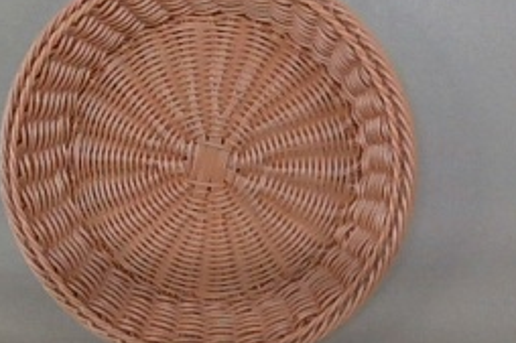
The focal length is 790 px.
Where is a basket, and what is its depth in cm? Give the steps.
Pixel: (210, 141)
Edge pixels: (1, 160), (413, 160)
Size in the image = 413 - 1 = 412 px
Real size ~ 28.9 cm
Distance = focal length * real size / size in the image = 790 * 28.9 / 412 = 55.4 cm
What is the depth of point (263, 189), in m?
0.595
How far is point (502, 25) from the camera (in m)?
0.583
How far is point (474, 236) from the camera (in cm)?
61.0
